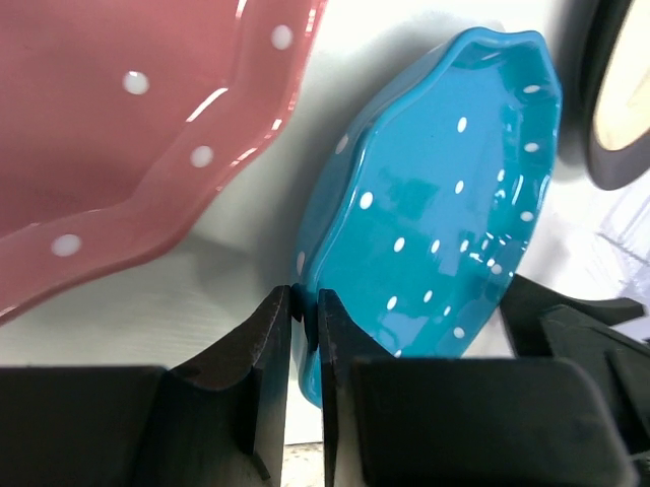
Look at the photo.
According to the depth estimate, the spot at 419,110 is 160 millimetres from the camera.
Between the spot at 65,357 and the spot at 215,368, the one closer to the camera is the spot at 215,368.
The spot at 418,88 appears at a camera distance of 127 millimetres.
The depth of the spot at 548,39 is 212 millimetres.
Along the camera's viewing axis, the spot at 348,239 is 169 millimetres out.
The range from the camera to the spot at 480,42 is 138 millimetres.
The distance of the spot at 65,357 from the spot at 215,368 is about 94 millimetres.
